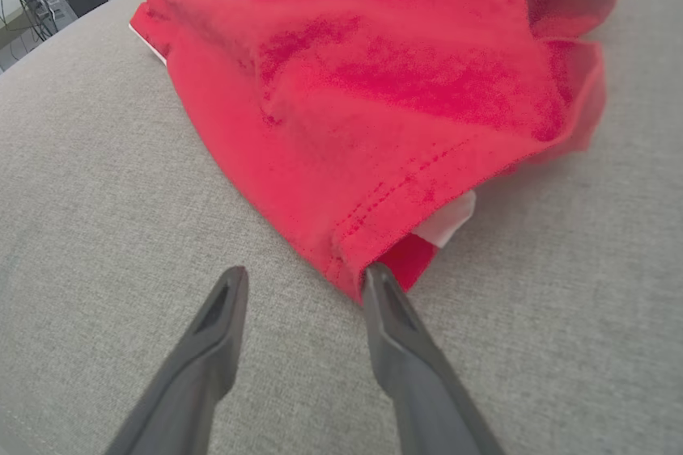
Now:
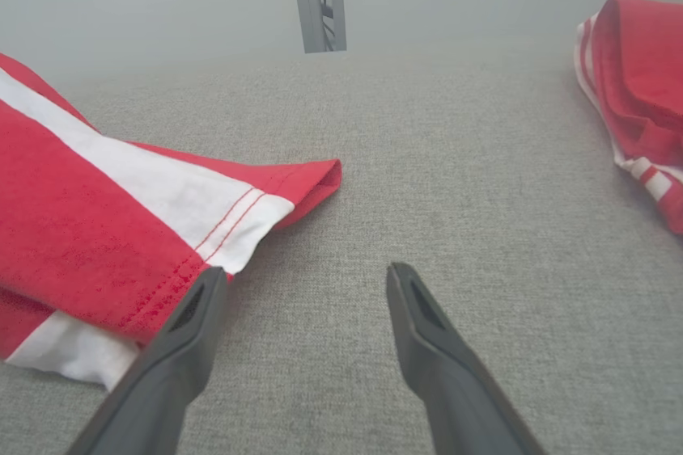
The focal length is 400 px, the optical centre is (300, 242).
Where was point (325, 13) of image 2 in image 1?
out of view
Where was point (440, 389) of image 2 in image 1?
on the gripper
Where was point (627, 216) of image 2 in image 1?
out of view
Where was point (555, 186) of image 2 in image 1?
out of view
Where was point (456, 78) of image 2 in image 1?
out of view
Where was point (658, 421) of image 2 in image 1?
out of view
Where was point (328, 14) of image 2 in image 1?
out of view
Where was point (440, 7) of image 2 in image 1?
out of view
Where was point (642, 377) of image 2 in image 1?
out of view
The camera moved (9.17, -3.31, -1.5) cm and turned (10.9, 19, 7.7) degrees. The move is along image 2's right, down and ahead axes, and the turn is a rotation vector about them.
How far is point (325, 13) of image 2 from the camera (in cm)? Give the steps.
Match in image 1: out of view, so can't triangulate
Depth ≈ 61.6 cm
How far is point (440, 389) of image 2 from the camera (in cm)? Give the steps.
Match in image 1: it moves with the camera, so can't triangulate
Depth ≈ 7.3 cm
